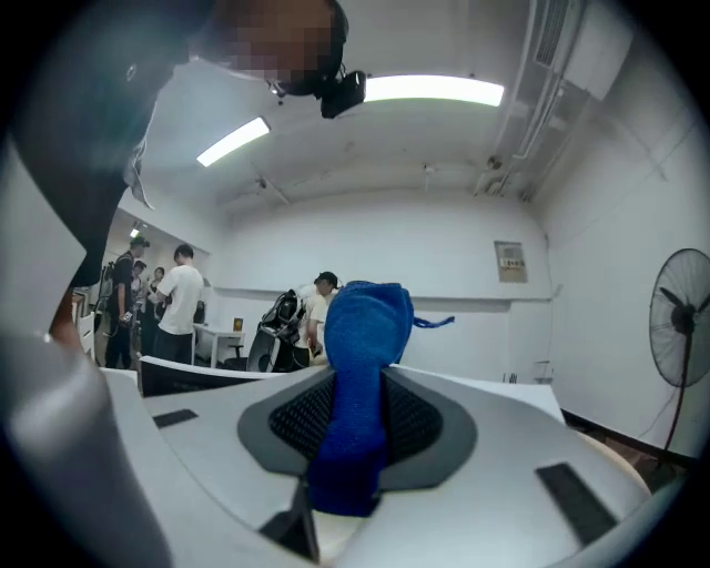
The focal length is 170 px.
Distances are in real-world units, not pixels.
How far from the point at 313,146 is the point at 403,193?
1387 millimetres

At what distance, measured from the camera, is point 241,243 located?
111.65 inches

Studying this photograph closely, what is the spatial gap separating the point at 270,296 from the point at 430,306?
2.32m

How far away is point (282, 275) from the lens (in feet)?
7.94

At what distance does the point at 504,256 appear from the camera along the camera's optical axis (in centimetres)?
170.6

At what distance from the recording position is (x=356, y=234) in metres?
2.26

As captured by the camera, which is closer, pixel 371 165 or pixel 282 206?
pixel 371 165

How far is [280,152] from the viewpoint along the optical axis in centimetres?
179.3

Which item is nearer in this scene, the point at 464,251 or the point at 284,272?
the point at 464,251

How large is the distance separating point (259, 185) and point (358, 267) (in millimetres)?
1927

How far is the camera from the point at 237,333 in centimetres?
228.9

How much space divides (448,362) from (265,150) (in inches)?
140.29

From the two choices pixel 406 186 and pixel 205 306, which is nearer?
pixel 406 186

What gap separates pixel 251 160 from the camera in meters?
1.85

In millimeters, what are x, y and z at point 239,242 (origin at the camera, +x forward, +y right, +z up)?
(2862, -2388, 811)

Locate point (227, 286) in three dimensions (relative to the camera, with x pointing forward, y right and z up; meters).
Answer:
(2.678, -2.470, -0.068)

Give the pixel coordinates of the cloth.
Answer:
(362, 378)

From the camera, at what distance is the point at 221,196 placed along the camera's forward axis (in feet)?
8.22
